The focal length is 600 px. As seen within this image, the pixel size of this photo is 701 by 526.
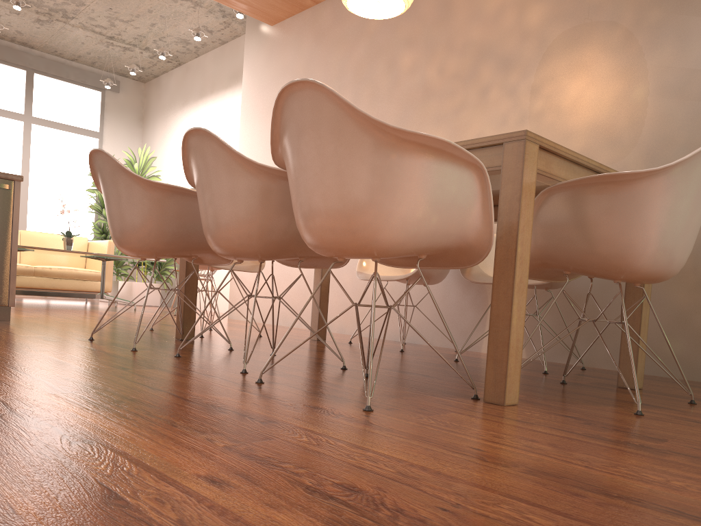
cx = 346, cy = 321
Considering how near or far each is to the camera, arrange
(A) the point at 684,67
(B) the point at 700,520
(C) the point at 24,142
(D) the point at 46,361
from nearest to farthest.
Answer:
1. (B) the point at 700,520
2. (D) the point at 46,361
3. (A) the point at 684,67
4. (C) the point at 24,142

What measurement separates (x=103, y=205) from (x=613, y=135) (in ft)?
22.7

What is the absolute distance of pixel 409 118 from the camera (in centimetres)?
439

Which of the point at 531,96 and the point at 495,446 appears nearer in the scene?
the point at 495,446

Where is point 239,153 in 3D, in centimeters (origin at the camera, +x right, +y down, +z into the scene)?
(-37, -58, 209)

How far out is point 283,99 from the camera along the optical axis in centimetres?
170

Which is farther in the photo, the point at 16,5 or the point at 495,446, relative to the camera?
the point at 16,5

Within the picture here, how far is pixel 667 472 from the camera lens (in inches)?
44.8

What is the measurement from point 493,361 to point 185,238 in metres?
1.55

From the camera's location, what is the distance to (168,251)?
2.72m

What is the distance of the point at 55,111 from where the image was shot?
28.0 feet

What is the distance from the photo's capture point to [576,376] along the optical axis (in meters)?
2.81

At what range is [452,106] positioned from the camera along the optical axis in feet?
13.5

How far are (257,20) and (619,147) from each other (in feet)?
13.1

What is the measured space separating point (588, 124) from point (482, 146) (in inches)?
74.0

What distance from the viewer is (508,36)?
3800 mm

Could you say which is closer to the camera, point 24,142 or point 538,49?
point 538,49

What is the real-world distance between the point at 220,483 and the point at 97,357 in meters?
1.55

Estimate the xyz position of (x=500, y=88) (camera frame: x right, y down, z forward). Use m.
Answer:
(0.98, -1.48, 3.84)

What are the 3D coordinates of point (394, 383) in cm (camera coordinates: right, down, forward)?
(17, 22, 213)

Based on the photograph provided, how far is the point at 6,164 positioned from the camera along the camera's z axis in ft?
26.8

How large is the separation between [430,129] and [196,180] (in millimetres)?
2387

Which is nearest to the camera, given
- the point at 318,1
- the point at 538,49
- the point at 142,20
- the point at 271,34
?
the point at 538,49
